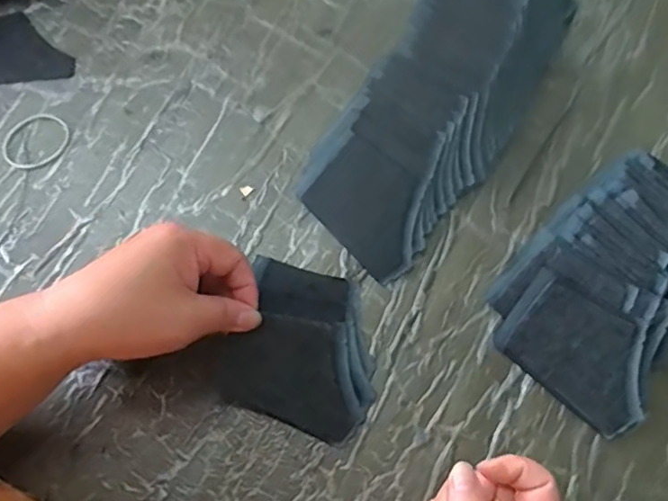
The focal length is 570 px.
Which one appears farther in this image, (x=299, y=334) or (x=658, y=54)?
(x=658, y=54)

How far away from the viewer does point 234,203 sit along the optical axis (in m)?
0.43

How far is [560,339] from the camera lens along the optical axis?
1.233ft

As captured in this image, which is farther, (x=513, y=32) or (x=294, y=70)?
(x=294, y=70)

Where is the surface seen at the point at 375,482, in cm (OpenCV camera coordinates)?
(2.8, 15.1, 36.6)

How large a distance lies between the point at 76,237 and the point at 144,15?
19.0cm

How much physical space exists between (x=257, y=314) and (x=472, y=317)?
5.92 inches

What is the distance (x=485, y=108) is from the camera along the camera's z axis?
0.42 metres

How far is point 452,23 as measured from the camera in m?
0.42

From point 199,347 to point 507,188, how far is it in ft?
0.83

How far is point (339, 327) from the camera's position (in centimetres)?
39.2

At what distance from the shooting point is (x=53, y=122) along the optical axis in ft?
1.47

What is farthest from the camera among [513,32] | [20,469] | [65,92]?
[65,92]

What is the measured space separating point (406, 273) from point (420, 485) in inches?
5.64

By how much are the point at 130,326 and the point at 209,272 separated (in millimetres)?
60

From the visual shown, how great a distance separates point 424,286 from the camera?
407 mm

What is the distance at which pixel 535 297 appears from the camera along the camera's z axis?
1.250 feet

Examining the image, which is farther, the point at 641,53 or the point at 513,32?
the point at 641,53

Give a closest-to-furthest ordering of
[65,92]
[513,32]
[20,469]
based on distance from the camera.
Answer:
1. [20,469]
2. [513,32]
3. [65,92]

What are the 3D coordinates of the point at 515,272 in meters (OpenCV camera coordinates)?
(0.128, 0.015, 0.395)

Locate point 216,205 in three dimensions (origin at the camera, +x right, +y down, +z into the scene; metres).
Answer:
(-0.086, -0.033, 0.430)

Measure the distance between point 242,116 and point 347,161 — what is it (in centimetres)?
9.2

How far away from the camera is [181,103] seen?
45.4cm
